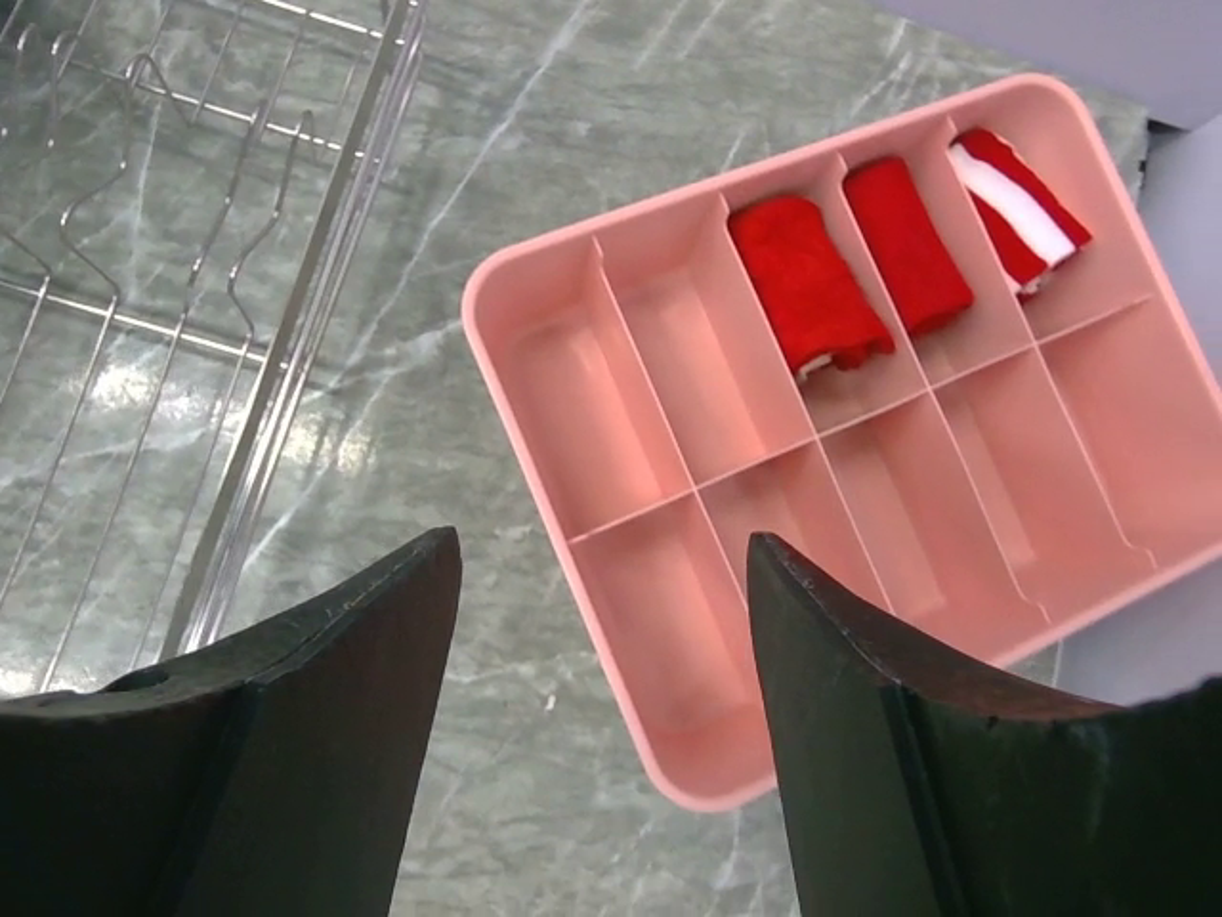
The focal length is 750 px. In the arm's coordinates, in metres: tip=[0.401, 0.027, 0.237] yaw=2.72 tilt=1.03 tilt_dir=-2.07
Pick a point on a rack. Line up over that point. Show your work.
Rack: pixel (197, 148)
Where the gripper would land: (567, 557)
Gap right in the picture ~ -0.186 m
Gap up in the picture ~ 0.202 m
Picture right, in the arm's axes = (cos(yaw), sin(yaw)) = (cos(2.72), sin(2.72)) = (-0.912, 0.409)
Picture up, in the arm's axes = (-sin(yaw), cos(yaw)) = (-0.409, -0.912)
Move = gap right * picture right + gap up * picture up = -0.186 * (-0.912, 0.409) + 0.202 * (-0.409, -0.912) = (0.087, -0.260) m
Target = tip + move = (0.401, 0.027) + (0.087, -0.260) = (0.488, -0.233) m
Length of the move = sqrt(0.087**2 + (-0.260)**2) = 0.274 m
Already lined up (within 0.02 m)? 0.274 >= 0.02, so no
